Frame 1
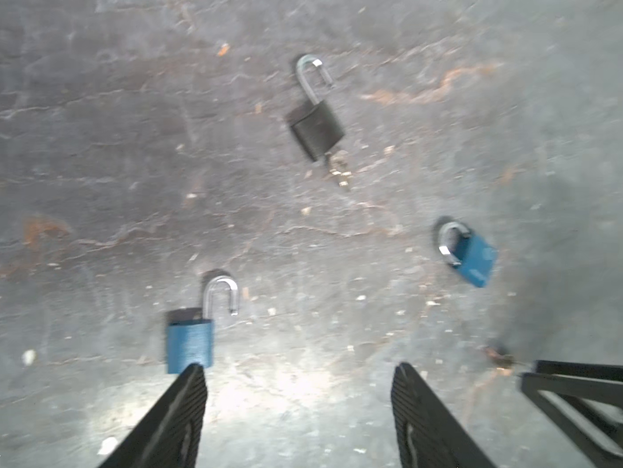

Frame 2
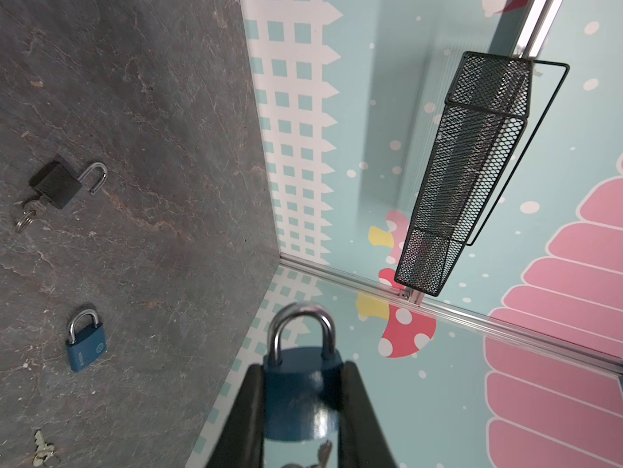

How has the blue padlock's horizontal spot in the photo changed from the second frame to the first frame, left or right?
right

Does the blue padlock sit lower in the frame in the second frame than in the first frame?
yes

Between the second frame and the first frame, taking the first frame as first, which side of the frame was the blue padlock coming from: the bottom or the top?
the top

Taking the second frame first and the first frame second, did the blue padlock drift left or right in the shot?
right

